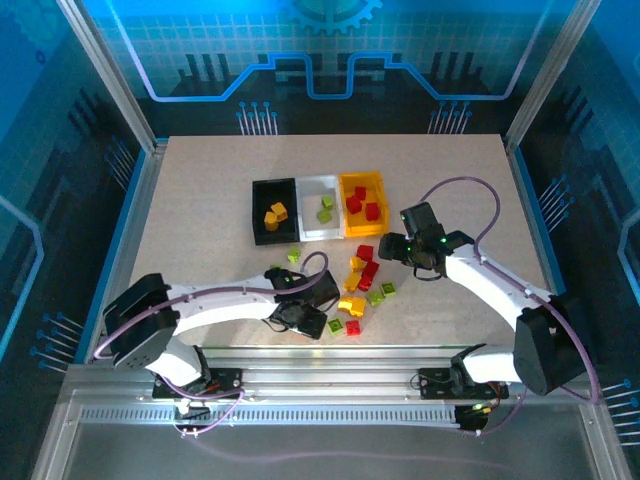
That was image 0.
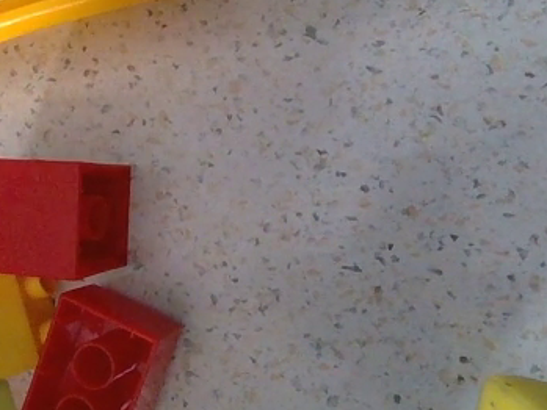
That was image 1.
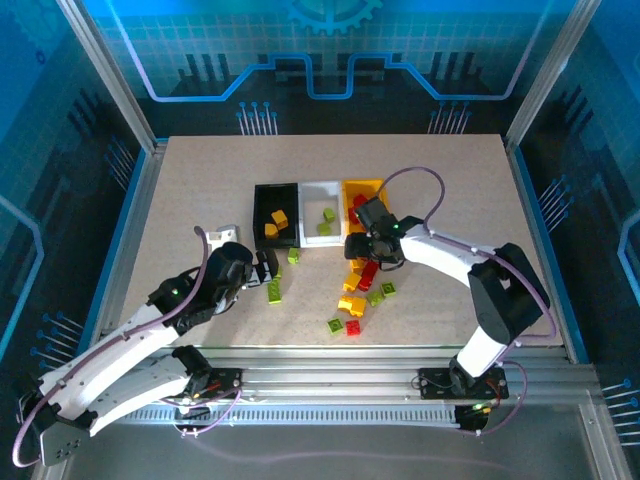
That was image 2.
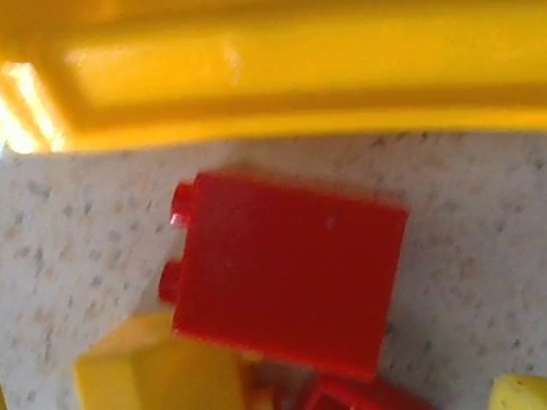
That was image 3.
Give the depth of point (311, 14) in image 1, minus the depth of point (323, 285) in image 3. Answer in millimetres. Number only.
65

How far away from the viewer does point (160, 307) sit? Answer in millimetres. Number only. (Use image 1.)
187

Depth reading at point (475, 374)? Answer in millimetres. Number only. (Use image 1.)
169

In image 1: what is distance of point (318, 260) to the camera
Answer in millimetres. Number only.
177

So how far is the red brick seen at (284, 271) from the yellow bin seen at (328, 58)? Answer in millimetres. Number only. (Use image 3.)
38

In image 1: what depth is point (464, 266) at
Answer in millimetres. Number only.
169

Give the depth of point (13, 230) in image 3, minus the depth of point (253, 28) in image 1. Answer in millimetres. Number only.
-27

